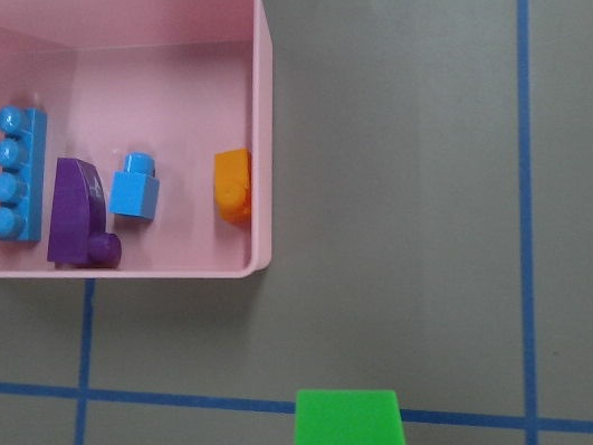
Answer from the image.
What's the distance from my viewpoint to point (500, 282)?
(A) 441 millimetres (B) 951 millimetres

(A)

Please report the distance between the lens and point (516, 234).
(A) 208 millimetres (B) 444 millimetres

(B)

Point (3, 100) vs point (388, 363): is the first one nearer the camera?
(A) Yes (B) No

(B)

